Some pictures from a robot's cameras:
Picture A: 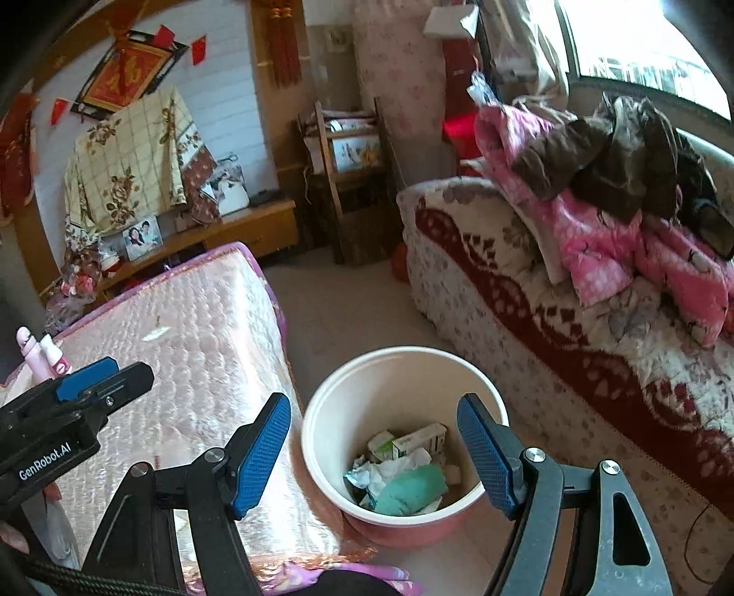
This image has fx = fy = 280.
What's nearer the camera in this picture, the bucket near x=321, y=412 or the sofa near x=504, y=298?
The bucket.

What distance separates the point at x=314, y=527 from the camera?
9.4 in.

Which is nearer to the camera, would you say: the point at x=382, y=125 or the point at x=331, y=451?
The point at x=331, y=451.

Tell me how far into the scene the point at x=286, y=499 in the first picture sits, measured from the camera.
8.0 in.

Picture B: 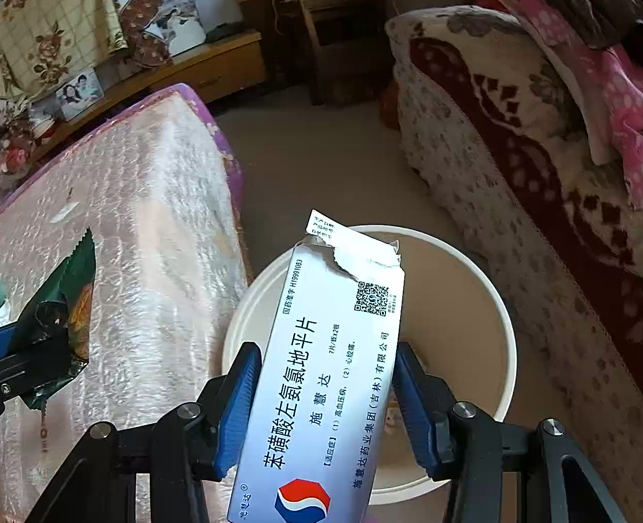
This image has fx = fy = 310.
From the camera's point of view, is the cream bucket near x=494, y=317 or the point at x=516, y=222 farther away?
The point at x=516, y=222.

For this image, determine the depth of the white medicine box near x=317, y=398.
3.7 in.

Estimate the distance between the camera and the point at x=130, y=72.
47.1 in.

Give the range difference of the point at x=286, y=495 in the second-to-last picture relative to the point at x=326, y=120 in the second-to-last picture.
-36.8 in.

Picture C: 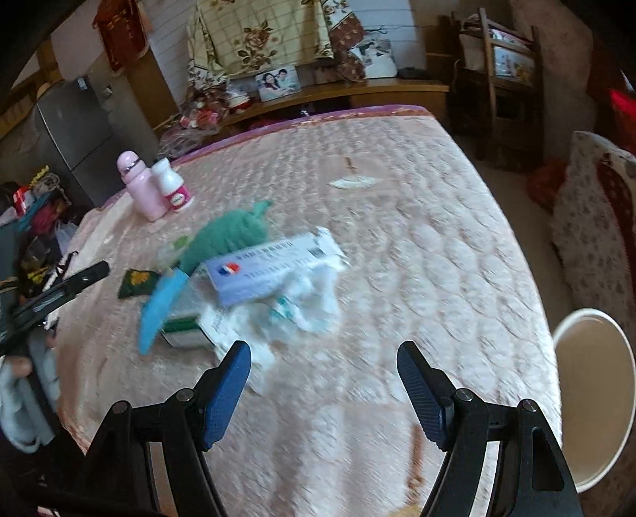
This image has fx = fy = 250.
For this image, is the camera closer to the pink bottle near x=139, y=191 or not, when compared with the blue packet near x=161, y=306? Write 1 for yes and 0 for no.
0

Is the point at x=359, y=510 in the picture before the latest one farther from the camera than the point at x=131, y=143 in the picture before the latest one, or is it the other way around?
The point at x=131, y=143 in the picture before the latest one.

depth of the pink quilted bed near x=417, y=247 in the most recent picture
8.9 in.

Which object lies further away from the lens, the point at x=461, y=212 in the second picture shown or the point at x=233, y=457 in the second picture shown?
The point at x=461, y=212 in the second picture shown.

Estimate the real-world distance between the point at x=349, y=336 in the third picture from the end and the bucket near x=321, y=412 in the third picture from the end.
27.6 in.

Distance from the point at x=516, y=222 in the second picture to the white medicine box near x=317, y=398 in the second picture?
19.2 in.

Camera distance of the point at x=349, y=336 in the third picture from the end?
42.4 in.

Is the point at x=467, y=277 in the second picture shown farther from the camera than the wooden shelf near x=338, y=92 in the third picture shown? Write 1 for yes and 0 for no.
0

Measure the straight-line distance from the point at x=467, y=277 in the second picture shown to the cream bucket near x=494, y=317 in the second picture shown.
1.9 in.

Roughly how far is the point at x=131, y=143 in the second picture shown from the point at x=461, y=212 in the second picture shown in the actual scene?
27.5 in.

